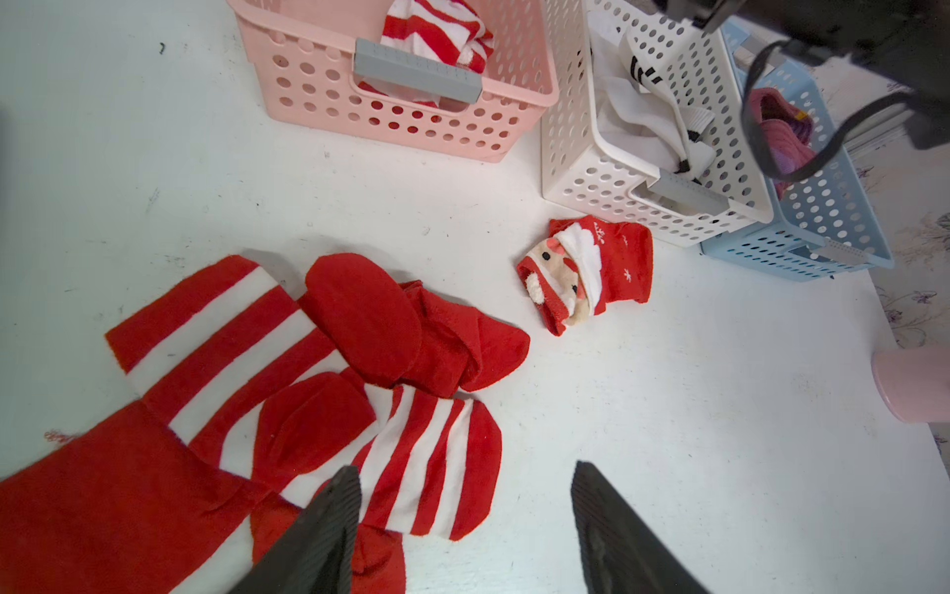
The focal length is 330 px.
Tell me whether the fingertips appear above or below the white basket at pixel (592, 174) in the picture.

below

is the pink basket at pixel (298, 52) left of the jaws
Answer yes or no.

yes

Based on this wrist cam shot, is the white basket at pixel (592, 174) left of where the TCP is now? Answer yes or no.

no

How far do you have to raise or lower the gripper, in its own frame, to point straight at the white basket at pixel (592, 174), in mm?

up by 44 mm

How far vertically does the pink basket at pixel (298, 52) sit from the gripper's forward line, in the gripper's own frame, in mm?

up by 117 mm

